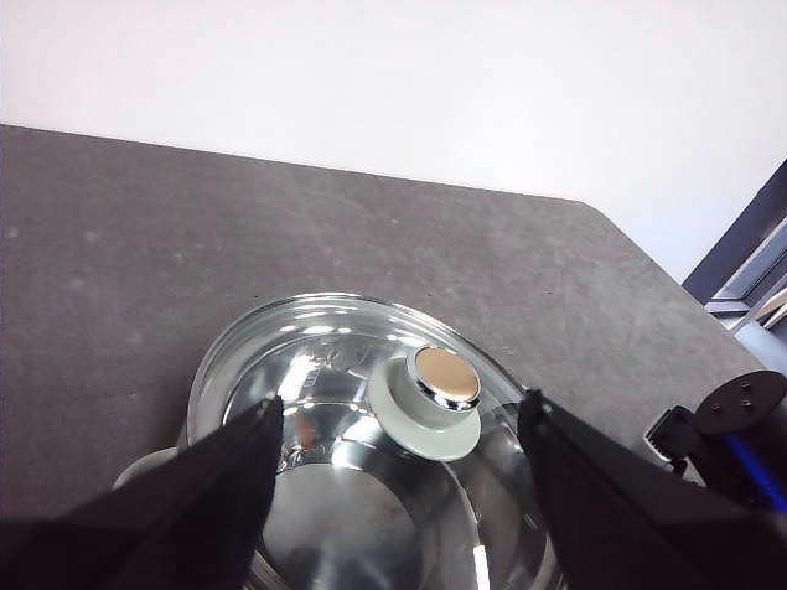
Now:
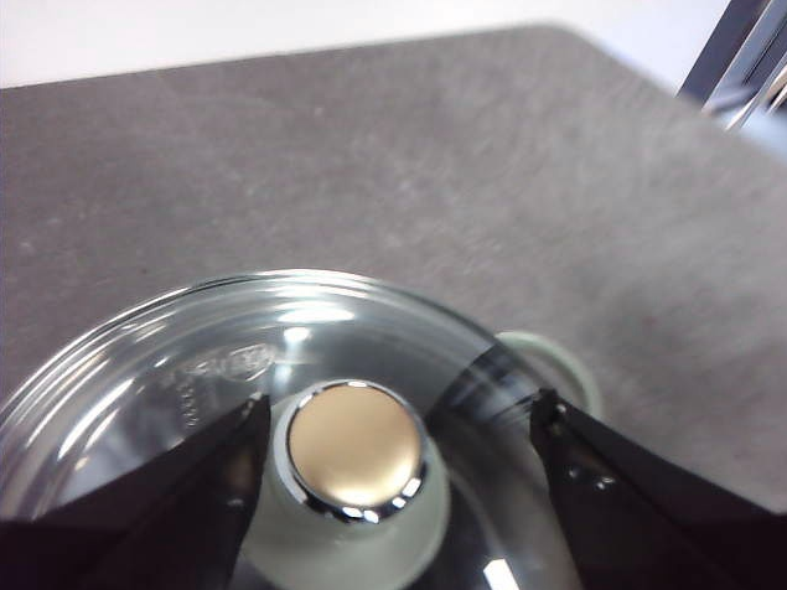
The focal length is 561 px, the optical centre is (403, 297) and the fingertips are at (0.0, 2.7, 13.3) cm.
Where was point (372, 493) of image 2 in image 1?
[453, 397]
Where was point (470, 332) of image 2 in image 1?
[498, 376]
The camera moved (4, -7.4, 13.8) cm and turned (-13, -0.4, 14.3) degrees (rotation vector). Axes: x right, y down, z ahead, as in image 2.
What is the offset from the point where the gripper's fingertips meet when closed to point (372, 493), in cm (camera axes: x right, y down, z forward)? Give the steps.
Match in image 1: (453, 397)
Lens distortion: small
Corrected for the turn = (453, 397) rotated by (13, 0.4, -14.3) degrees = (463, 254)
Shift in y = 254 - 493 = -239 px
Pixels from centre = 254 - 297 = -43 px
Depth = (focal length * move down - pixels from centre * move ahead) / shift = (561 * (-7.4) - (-43) * 13.8) / (-239) = (-4151.4 - (-593.4)) / (-239) = -3558 / (-239) = 14.9 cm
Right of the camera = (x - centre x) * depth / focal length = (372 - 403) * 14.9 / 561 = -0.8 cm
Down from the camera = (y - centre y) * depth / focal length = (493 - 297) * 14.9 / 561 = 5.2 cm
From the fingertips = (right, down, depth) - fingertips = (-0.8, 5.2, 14.9) - (0.0, 2.7, 13.3) = (-0.8, 2.5, 1.6) cm
If I closed now, would that point be between the fingertips? no
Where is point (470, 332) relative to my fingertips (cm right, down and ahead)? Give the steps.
Match in image 1: (498, 376)
Lens distortion: small
Corrected for the turn = (498, 376) rotated by (13, 0.4, -14.3) degrees = (503, 223)
Shift in y = 223 - 332 = -109 px
Pixels from centre = 223 - 297 = -74 px
Depth = (focal length * move down - pixels from centre * move ahead) / shift = (561 * (-7.4) - (-74) * 13.8) / (-109) = (-4151.4 - (-1021.2)) / (-109) = -3130.2 / (-109) = 28.7 cm
Right of the camera = (x - centre x) * depth / focal length = (470 - 403) * 28.7 / 561 = 3.4 cm
Down from the camera = (y - centre y) * depth / focal length = (332 - 297) * 28.7 / 561 = 1.8 cm
From the fingertips = (right, down, depth) - fingertips = (3.4, 1.8, 28.7) - (0.0, 2.7, 13.3) = (3.4, -0.9, 15.4) cm
If I closed now, would that point be between the fingertips? no
